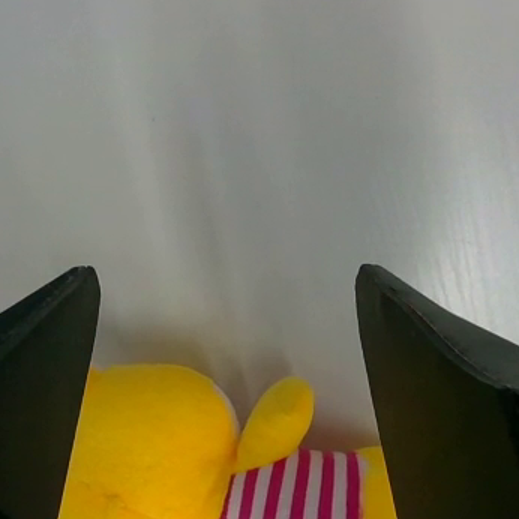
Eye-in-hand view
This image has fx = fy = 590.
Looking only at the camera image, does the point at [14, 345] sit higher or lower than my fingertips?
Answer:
lower
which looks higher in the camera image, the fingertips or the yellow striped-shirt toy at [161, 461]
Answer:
the fingertips
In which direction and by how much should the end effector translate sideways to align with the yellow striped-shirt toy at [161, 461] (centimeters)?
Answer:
left by 2.7
